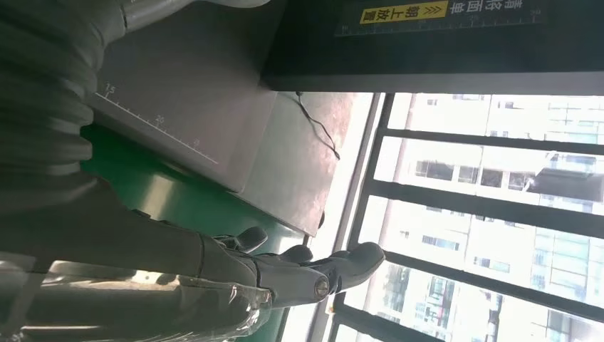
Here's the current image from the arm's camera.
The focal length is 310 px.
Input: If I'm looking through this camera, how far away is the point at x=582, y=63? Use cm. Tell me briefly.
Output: 23 cm or so.
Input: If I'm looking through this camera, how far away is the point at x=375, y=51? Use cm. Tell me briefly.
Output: 32 cm or so.
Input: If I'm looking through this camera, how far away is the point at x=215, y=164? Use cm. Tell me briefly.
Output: 34 cm or so.
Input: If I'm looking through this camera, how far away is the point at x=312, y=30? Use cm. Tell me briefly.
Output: 36 cm or so.
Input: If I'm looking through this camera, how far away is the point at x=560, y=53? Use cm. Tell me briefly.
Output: 24 cm or so.
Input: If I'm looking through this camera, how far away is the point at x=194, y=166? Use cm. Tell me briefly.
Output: 32 cm or so.
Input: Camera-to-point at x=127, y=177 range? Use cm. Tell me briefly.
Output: 30 cm or so.
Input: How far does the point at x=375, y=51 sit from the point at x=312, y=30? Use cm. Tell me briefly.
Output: Close to 9 cm.
